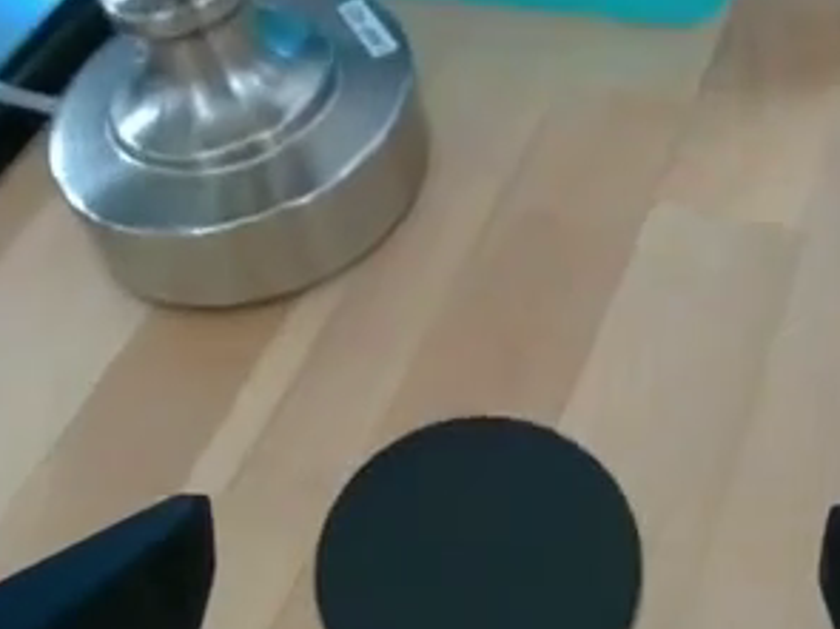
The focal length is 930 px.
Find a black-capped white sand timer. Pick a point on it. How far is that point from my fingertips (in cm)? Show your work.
Where the fingertips would meet: at (512, 541), depth ≈ 11.0 cm
Black-capped white sand timer: at (479, 550), depth ≈ 13.1 cm
Ahead = object depth − fingertip depth = 13.1 − 11.0 = 2.1 cm
Right of the fingertips ≈ -0.3 cm
Down from the fingertips ≈ 0.5 cm
Total distance = √(ahead² + right² + down²) = √(2.1² + (-0.3)² + 0.5²) = 2.2 cm
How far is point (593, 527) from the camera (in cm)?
13.1
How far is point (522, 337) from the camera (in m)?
0.273
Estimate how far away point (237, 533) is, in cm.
25.3
